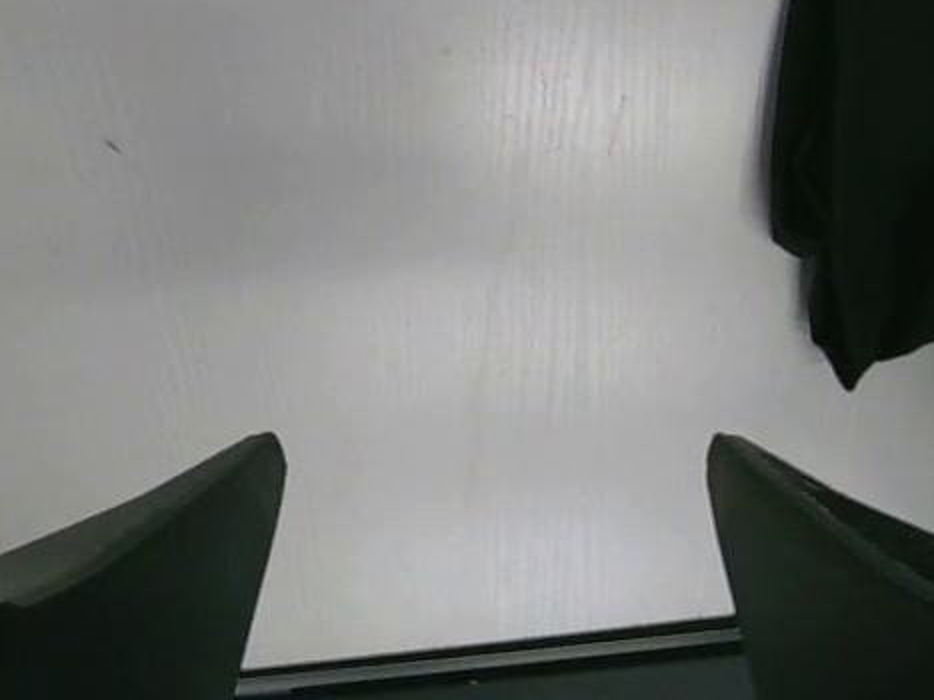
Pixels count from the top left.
I need the approach-axis distance from the fingertips to the near-edge rail at <497, 655>. Report lengths in centimeters. Answer in JSON. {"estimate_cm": 6.6}
